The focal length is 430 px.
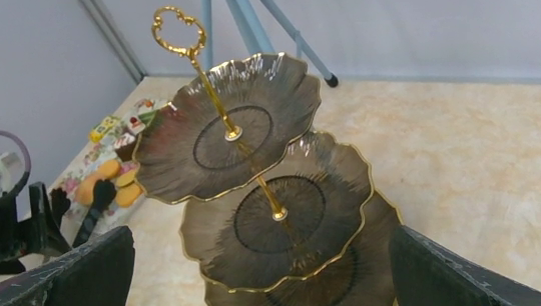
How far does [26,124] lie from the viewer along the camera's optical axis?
0.86m

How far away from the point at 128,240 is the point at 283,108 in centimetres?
24.0

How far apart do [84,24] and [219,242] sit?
719mm

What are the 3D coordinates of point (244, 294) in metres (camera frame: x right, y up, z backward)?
(-0.031, -0.168, -0.507)

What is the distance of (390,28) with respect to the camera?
697 millimetres

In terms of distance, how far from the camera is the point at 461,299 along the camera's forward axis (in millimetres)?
93

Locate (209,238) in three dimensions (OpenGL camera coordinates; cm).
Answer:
(-6.3, -8.8, -44.3)

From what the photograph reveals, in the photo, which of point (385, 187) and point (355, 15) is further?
point (355, 15)

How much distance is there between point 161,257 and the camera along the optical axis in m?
0.63

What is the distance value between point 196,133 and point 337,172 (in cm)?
15.2

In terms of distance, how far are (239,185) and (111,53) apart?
0.83 metres

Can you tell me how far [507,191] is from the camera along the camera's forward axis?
0.52 meters

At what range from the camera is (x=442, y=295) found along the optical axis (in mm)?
104

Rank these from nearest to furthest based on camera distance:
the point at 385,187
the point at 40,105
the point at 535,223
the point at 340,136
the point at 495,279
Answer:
the point at 495,279
the point at 535,223
the point at 385,187
the point at 340,136
the point at 40,105

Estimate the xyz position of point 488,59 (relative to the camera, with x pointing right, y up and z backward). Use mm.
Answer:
(330, 142, -660)

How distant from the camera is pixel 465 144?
58.7cm

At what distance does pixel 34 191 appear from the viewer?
591 mm

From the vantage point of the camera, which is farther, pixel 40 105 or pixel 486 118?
pixel 40 105

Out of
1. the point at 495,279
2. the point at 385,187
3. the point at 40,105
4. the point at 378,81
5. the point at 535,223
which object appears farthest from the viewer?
the point at 40,105

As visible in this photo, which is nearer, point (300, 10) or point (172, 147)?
point (172, 147)

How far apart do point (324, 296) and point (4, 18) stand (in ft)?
2.50

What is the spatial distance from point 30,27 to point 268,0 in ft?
1.78

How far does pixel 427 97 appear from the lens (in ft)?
2.21
